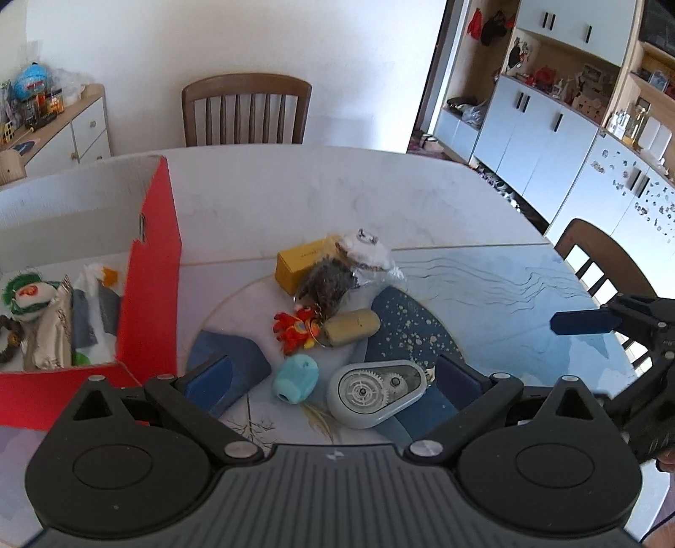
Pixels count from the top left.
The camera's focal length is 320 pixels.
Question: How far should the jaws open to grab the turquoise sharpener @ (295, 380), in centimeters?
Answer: About 3.0 centimeters.

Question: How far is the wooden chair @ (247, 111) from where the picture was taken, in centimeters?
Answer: About 101.0 centimeters.

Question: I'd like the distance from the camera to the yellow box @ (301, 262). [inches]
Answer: About 11.3 inches.

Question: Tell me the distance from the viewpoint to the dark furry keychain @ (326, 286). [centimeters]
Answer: About 26.9 centimeters.

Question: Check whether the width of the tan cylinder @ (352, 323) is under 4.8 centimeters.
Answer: Yep.

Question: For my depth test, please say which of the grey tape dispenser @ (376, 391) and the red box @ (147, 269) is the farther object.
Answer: The grey tape dispenser.

